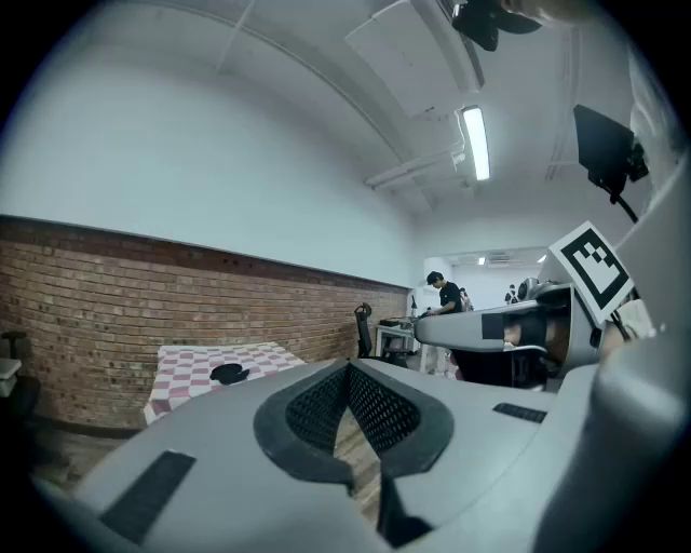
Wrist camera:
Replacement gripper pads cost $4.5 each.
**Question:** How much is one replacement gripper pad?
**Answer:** One replacement pad costs $4.5.

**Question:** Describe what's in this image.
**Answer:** A fisheye wrist view over a grey gripper shows a room with a part-brick wall, a table with a checked cloth, a fiducial marker on a grey device, and a person in dark clothes working in the background.

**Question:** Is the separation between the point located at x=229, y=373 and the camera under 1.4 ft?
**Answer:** No

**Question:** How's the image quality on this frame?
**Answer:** It's a bit soft, with strong fisheye distortion and dark corners.

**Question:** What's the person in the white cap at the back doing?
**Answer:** The cap is black; they're looking down at a table.

